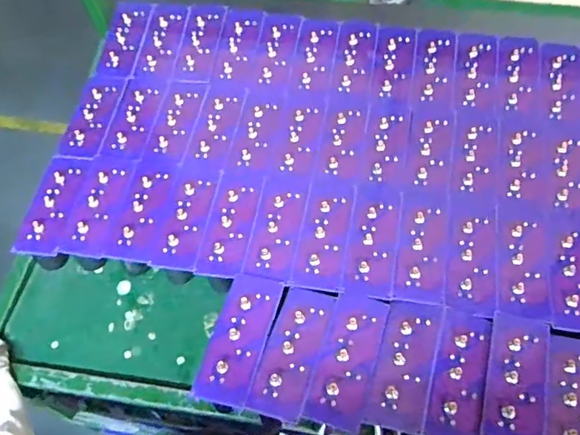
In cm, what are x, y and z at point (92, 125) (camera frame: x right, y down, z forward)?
(-25.3, -11.7, 67.4)

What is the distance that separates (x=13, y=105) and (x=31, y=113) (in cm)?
8.1

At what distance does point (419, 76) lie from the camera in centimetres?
69.5

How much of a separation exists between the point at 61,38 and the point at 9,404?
2261 mm

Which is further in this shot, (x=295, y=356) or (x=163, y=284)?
(x=163, y=284)

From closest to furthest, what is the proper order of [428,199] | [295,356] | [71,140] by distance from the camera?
[295,356]
[428,199]
[71,140]

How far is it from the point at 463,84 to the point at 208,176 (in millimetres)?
356

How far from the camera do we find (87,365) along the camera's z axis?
0.552 metres

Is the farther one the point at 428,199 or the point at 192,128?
the point at 192,128

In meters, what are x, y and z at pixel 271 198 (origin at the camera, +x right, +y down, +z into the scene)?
(-0.021, -0.021, 0.605)

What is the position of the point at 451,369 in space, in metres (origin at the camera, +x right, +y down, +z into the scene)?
(0.155, 0.146, 0.477)

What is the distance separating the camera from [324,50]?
0.724 metres

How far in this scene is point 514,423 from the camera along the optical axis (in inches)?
17.53

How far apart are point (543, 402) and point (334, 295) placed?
221 millimetres

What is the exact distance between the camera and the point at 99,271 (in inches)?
24.61

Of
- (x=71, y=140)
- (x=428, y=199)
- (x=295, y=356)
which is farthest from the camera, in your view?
(x=71, y=140)

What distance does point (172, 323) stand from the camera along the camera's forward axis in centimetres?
58.2

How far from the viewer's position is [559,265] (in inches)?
21.66

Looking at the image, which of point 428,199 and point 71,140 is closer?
point 428,199

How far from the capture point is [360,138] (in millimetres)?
648

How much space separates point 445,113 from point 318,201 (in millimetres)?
213

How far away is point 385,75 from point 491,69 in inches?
5.53

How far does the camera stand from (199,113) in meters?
0.682
